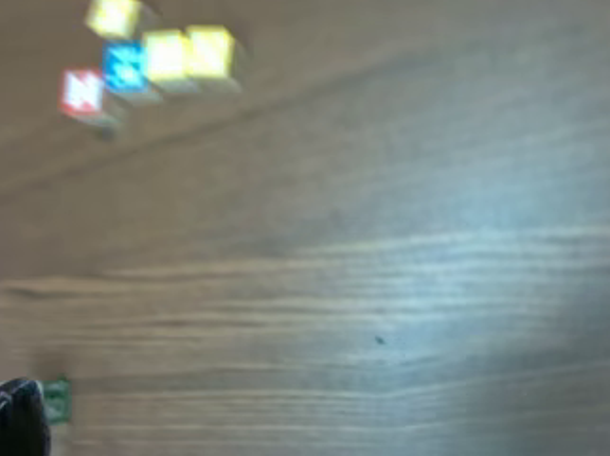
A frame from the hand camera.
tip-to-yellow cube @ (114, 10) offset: left by 16 cm / up by 1 cm / forward by 37 cm
